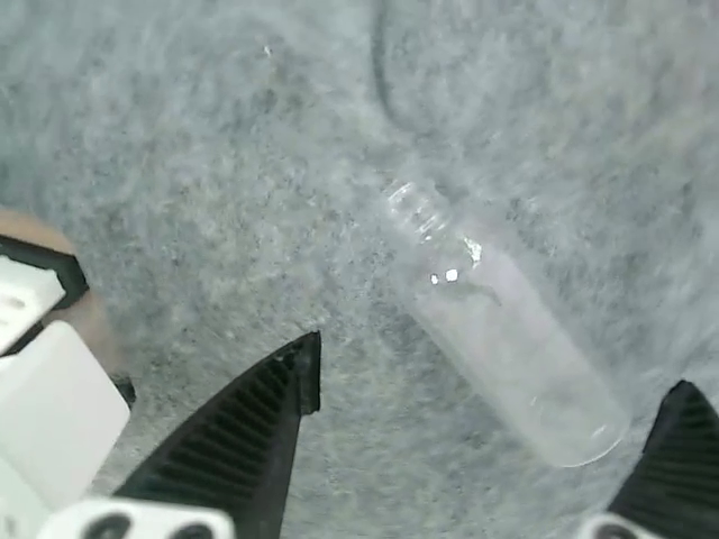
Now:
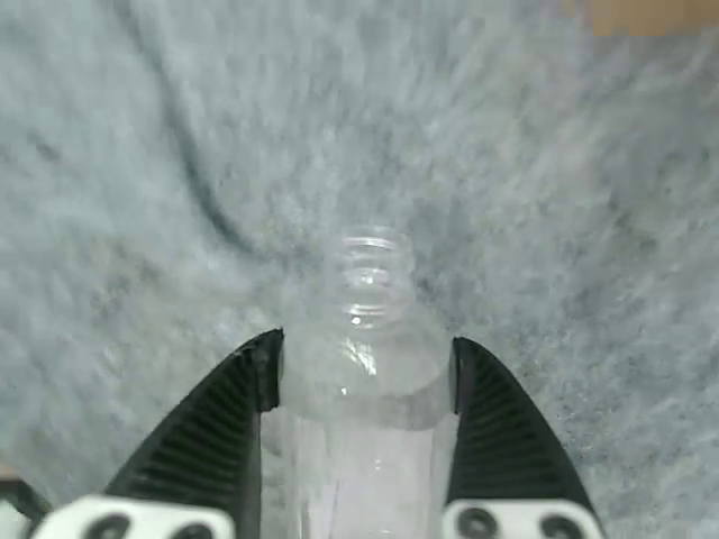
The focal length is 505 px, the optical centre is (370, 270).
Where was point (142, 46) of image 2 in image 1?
out of view
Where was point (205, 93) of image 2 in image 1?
out of view
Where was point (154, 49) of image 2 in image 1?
out of view
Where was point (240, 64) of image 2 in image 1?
out of view
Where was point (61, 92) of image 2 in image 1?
out of view
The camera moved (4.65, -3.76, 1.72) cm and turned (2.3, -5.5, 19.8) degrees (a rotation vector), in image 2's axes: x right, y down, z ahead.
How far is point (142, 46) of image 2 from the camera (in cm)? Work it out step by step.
Match in image 1: out of view, so can't triangulate
Depth ≈ 13.7 cm
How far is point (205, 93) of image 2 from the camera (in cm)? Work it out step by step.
Match in image 1: out of view, so can't triangulate
Depth ≈ 14.0 cm
